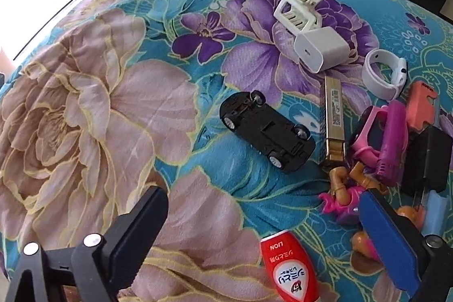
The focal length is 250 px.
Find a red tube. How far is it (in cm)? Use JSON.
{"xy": [289, 266], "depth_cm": 13.0}
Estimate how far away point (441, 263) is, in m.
0.052
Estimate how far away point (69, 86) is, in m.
0.195
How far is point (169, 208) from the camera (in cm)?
15.8
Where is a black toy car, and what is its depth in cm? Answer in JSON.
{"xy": [287, 143], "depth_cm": 16.7}
